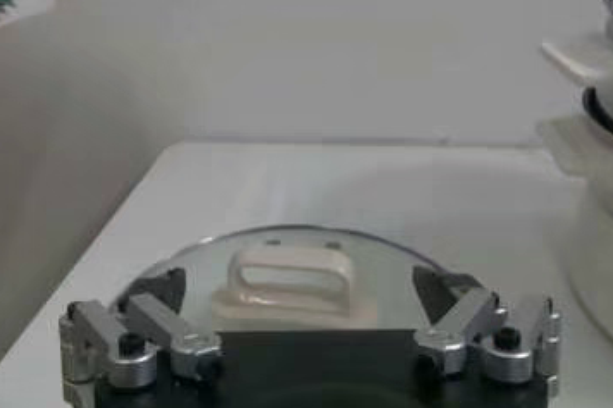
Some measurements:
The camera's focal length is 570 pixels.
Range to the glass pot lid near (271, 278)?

The glass pot lid near (271, 278) has a depth from the camera of 15.2 inches.

